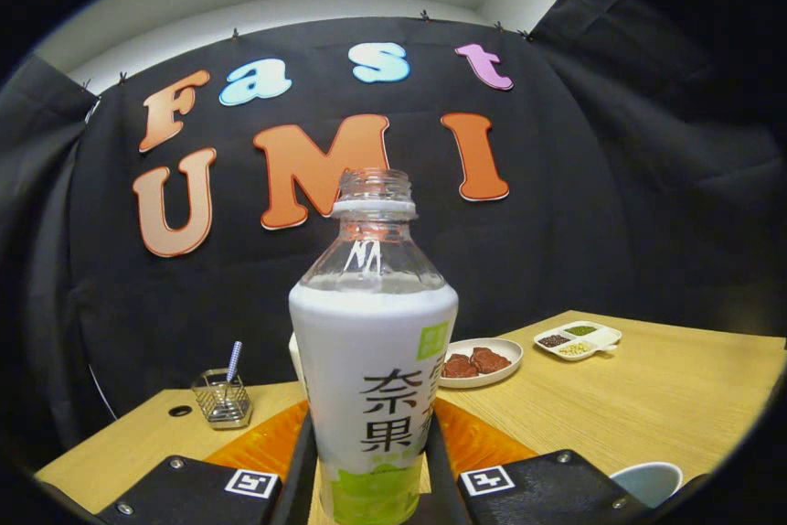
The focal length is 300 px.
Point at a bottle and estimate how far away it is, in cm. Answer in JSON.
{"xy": [373, 299], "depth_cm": 8.4}
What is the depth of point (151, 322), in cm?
62.4
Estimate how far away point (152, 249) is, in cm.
62.7
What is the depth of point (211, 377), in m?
0.444
